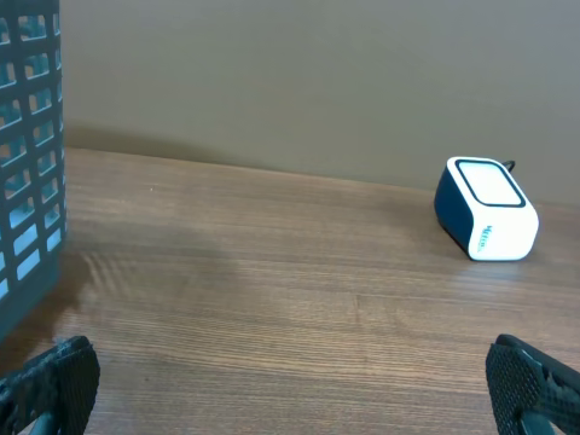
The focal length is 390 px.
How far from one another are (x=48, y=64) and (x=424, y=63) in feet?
1.520

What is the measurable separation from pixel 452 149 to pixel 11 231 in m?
0.571

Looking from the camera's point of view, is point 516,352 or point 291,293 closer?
point 516,352

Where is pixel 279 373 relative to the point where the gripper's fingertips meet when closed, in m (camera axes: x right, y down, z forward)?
(-0.008, 0.084, 0.199)

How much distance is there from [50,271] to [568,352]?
46.3 cm

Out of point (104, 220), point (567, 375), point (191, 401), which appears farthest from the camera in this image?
point (104, 220)

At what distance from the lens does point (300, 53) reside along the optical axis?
54.4 centimetres

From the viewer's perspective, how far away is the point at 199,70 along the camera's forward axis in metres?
0.560

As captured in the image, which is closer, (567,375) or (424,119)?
(567,375)

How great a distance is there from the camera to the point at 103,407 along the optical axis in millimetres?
254

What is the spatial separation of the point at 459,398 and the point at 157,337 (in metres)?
0.237

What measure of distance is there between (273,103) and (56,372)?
53.9cm

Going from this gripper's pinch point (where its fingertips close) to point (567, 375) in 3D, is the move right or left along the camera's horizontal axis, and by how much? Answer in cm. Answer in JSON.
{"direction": "right", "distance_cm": 5.1}

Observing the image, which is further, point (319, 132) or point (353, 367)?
point (319, 132)

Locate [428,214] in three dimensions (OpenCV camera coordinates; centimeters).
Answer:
(19.7, -0.4, 55.6)

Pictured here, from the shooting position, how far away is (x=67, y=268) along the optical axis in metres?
0.367

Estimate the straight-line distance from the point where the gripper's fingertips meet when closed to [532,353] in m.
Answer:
0.053

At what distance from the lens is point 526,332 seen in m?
0.366

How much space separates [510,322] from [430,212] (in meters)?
0.218

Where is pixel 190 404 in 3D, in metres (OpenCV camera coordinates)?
(-0.067, 0.126, 0.264)

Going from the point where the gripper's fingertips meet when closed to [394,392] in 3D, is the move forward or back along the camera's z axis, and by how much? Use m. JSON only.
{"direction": "forward", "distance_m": 0.197}

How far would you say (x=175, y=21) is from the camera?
1.734 ft

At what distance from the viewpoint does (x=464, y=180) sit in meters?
0.480

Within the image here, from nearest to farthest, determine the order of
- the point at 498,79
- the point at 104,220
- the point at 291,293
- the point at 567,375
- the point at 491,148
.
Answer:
1. the point at 567,375
2. the point at 291,293
3. the point at 104,220
4. the point at 498,79
5. the point at 491,148

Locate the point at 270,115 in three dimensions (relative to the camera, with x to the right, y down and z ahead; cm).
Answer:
(-3.0, -15.3, 58.9)

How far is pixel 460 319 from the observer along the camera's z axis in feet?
1.220

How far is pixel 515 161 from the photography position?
24.15 inches
